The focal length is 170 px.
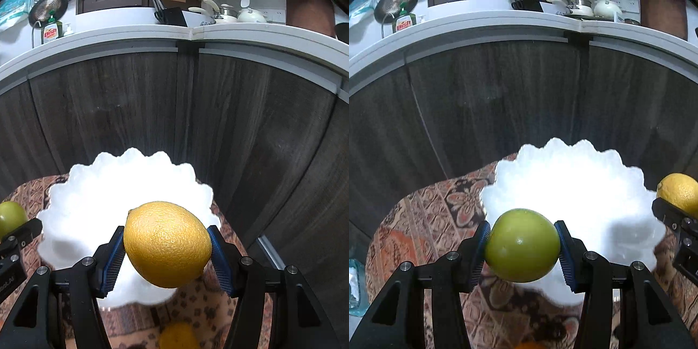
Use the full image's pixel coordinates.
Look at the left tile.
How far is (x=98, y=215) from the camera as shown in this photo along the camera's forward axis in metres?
0.273

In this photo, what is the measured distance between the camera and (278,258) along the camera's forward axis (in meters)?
0.273

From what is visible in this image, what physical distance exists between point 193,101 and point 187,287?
0.463 meters

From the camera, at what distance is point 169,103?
456mm

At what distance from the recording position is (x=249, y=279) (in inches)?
2.16

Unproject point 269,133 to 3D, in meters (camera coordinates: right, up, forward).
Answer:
(0.162, 0.072, 0.245)

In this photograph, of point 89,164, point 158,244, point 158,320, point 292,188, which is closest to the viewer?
point 158,244

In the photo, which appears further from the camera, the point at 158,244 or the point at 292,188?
the point at 292,188

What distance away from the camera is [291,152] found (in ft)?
0.696

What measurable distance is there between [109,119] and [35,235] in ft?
1.218

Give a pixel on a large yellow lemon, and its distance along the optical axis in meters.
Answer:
(167, 244), 0.078 meters

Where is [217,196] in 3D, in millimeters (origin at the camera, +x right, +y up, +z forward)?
(122, -62, 459)

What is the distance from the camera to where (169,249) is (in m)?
0.077

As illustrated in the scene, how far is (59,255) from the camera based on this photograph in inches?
7.08

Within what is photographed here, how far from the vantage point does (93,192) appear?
29.3 cm

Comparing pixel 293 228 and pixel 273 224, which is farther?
pixel 273 224

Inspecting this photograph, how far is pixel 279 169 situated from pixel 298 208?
76 mm

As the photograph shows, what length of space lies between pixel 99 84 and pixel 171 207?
392 mm
